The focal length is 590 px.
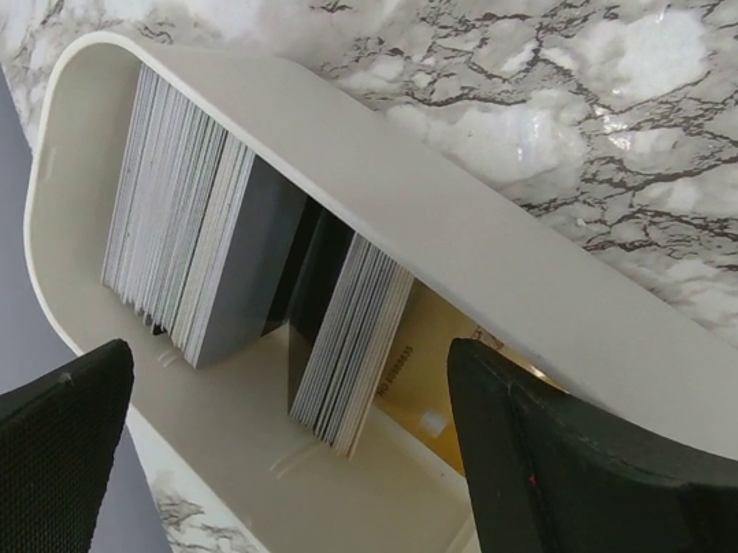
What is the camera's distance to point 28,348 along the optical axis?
0.327 metres

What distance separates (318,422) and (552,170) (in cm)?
10.8

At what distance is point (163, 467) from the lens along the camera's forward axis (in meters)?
0.312

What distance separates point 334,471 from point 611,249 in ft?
0.359

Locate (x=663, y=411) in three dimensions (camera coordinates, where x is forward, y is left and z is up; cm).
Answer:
(12.2, -5.8, -2.7)

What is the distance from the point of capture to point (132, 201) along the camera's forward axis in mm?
191

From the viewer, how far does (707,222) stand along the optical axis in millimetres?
163

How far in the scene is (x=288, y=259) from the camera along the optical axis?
211 mm

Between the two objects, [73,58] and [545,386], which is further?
[73,58]

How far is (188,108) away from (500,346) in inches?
4.82

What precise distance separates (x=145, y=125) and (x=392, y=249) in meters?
0.099

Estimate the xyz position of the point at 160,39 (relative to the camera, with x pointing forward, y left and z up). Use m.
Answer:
(0.246, 0.089, 0.101)

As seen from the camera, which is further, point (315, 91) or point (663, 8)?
point (315, 91)

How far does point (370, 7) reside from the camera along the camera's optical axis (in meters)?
0.196

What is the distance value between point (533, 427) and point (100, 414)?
8.6 cm

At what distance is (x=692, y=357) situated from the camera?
0.491ft

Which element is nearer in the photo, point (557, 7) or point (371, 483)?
point (557, 7)

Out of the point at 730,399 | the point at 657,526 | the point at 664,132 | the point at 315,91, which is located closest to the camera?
the point at 657,526

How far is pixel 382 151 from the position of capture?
17.2 centimetres

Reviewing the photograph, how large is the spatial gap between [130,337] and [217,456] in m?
0.054

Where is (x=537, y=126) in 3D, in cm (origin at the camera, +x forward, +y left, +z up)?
(17.9, -4.9, 4.4)

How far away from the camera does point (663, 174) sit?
0.166 metres

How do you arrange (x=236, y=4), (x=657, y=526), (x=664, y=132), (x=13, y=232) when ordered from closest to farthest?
(x=657, y=526), (x=664, y=132), (x=236, y=4), (x=13, y=232)
